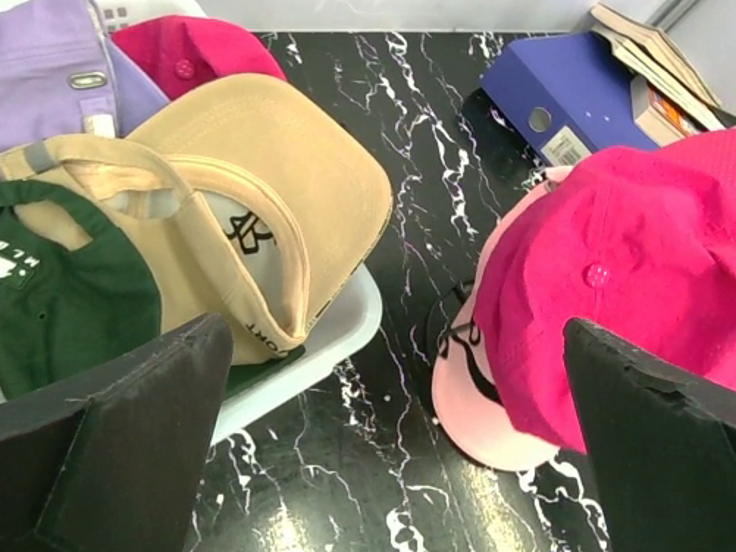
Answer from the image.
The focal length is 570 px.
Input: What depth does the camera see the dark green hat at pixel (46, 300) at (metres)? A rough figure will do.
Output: 0.38
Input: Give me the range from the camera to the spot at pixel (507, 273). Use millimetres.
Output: 345
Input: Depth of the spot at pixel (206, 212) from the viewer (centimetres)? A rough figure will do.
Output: 38
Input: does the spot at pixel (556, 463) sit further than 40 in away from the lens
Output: Nope.
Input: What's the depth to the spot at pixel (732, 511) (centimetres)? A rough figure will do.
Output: 7
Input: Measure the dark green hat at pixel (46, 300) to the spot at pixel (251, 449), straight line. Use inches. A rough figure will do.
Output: 7
